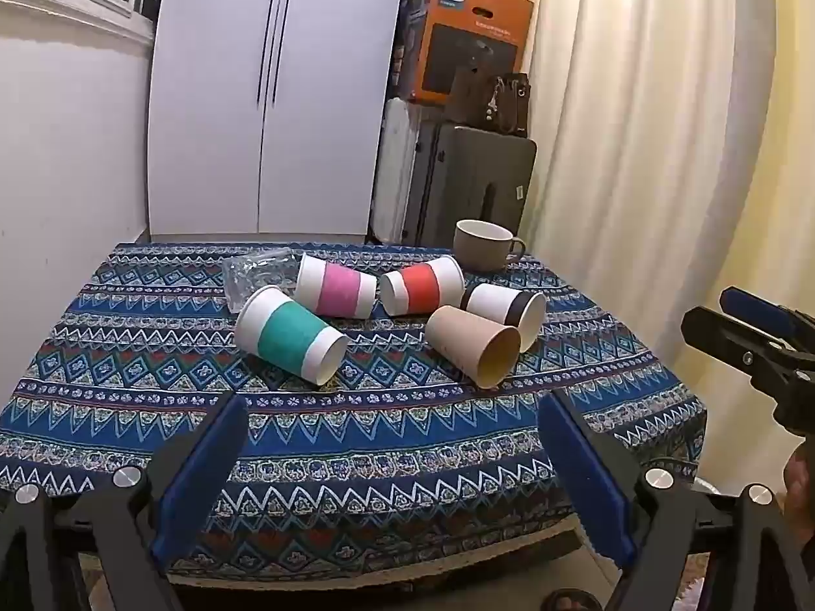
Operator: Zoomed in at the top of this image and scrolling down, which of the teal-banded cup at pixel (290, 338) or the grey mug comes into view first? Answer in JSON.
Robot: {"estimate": "the grey mug"}
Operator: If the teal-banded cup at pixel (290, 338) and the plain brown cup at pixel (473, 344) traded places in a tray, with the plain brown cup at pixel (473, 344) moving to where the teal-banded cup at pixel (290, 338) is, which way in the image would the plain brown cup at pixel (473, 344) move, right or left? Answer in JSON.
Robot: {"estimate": "left"}
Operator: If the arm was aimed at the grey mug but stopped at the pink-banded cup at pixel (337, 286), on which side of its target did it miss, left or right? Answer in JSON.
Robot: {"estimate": "left"}
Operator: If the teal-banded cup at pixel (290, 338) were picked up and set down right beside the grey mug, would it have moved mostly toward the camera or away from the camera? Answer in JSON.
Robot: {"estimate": "away from the camera"}
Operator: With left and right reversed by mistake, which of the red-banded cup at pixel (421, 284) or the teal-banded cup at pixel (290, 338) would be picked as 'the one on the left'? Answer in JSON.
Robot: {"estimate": "the red-banded cup"}
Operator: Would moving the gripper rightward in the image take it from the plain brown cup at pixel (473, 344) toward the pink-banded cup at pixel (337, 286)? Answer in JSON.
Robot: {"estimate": "no"}
